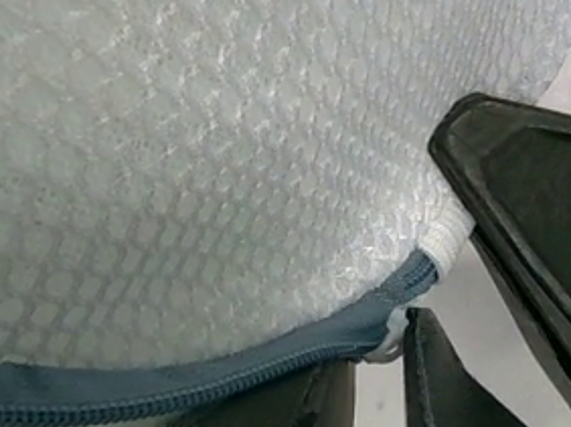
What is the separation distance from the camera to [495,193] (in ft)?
0.426

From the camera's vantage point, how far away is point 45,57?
7.3 cm

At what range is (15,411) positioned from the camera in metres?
0.083

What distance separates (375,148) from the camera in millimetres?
121

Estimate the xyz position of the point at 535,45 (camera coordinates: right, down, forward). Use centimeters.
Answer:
(4.5, -3.0, 13.8)

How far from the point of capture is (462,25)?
0.124 m

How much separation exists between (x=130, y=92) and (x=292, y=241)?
4.0 cm

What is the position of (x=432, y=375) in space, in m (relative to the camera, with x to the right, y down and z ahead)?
(0.019, 0.021, 0.103)

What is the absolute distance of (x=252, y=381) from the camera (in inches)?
4.13

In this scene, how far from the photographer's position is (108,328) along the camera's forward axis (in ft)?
0.307

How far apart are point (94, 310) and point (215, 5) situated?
1.41 inches

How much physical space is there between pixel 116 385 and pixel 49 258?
2.0 cm

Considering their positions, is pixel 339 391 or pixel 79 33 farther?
pixel 339 391

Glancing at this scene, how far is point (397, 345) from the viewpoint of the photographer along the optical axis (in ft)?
0.421

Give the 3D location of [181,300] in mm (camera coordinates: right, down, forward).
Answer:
(-12, 11, 101)

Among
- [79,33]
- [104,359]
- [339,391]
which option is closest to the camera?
[79,33]

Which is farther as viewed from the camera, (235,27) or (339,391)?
(339,391)

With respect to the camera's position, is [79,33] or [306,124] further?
[306,124]

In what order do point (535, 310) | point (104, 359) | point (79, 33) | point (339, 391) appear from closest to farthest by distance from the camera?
point (79, 33)
point (104, 359)
point (339, 391)
point (535, 310)

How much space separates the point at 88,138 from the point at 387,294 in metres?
0.064

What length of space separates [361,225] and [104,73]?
2.26 inches

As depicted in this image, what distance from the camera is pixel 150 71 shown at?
3.20 inches

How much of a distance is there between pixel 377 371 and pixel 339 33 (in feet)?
0.694
